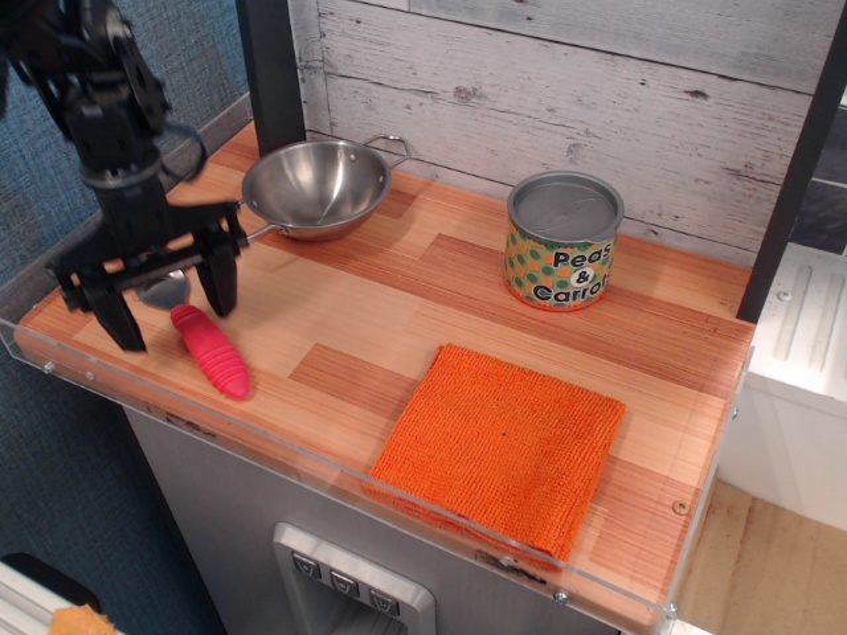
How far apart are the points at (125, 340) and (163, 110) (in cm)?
12.8
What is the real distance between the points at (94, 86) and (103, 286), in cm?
10.1
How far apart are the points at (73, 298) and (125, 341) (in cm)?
3.8
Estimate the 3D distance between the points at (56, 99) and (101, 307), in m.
0.107
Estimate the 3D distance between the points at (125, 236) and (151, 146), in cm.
4.7
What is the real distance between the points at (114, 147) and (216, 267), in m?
0.090
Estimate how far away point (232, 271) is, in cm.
45.3
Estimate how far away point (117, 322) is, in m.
0.432
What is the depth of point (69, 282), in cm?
41.7
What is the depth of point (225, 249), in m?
0.442
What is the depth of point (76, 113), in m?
0.366
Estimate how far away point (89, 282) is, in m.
0.420
